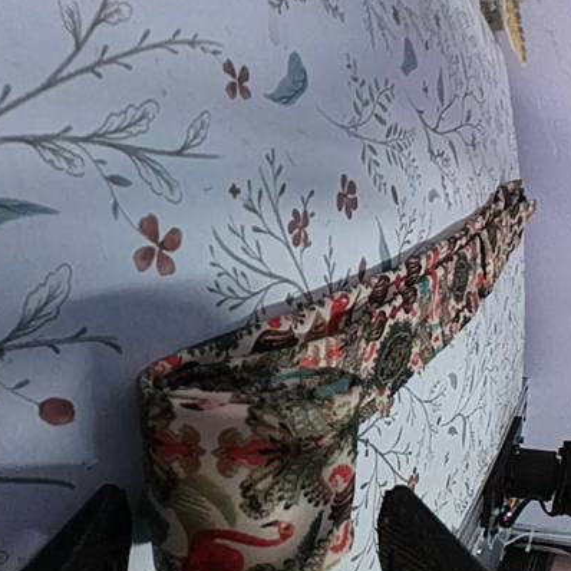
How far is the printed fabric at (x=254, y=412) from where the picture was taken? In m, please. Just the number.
0.084
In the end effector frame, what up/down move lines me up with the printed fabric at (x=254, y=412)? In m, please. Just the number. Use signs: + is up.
+0.027
